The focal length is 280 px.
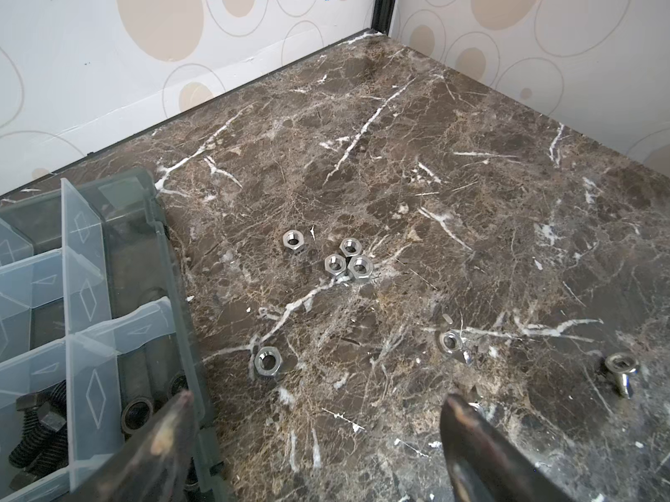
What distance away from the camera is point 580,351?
0.266 meters

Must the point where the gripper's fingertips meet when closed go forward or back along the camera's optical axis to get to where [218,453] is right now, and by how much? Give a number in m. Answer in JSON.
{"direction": "forward", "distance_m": 0.076}

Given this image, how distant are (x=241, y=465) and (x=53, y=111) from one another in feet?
1.391

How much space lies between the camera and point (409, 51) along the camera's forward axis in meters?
0.524

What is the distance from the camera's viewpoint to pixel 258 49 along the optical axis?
0.461 meters

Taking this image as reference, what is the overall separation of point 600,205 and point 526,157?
0.098 meters

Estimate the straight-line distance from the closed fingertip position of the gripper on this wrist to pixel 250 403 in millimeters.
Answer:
151

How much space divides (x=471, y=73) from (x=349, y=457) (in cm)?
63.4

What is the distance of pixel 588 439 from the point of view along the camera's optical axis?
0.759 feet

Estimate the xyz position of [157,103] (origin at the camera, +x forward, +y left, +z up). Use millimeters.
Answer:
(394, 260, 203)

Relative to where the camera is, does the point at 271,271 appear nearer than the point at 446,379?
No

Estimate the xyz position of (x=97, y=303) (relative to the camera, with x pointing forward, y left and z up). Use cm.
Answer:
(21.7, 19.4, -4.1)

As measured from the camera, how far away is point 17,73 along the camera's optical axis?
0.915 ft

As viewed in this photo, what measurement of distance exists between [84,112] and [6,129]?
78mm

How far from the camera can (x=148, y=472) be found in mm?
67

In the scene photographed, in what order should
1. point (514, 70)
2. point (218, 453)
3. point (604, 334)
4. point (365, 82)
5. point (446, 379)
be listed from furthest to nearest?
point (514, 70)
point (365, 82)
point (604, 334)
point (446, 379)
point (218, 453)

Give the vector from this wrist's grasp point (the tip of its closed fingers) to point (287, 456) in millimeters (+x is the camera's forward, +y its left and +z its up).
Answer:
(109, 29, -90)

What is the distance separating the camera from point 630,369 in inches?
10.20

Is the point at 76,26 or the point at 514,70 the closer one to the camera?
the point at 76,26

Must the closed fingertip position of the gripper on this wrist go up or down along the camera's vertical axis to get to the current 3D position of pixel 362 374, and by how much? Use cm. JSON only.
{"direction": "down", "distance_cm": 4.7}

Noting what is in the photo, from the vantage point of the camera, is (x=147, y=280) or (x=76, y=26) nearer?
(x=147, y=280)

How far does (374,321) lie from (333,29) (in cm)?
54.9

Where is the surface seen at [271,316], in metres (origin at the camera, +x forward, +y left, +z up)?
(0.255, 0.059, -0.056)

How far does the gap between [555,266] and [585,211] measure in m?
0.099

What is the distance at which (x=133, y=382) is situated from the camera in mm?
214

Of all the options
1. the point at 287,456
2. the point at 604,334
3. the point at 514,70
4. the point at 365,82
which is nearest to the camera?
the point at 287,456

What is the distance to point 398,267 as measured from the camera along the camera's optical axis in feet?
0.962
